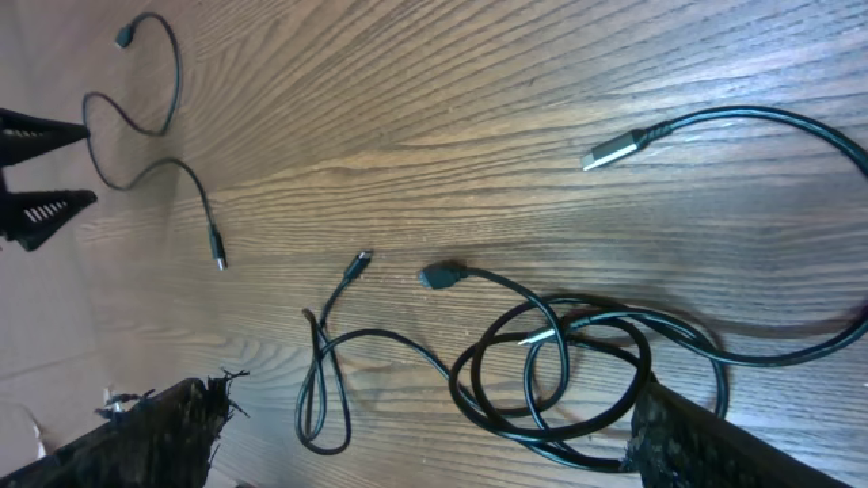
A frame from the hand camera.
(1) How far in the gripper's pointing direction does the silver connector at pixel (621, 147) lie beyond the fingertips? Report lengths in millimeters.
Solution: ~144mm.
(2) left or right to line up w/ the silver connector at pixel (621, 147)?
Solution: Right.
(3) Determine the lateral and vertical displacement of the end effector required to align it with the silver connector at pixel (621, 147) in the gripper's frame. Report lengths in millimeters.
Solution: Right: 93mm and up: 24mm.
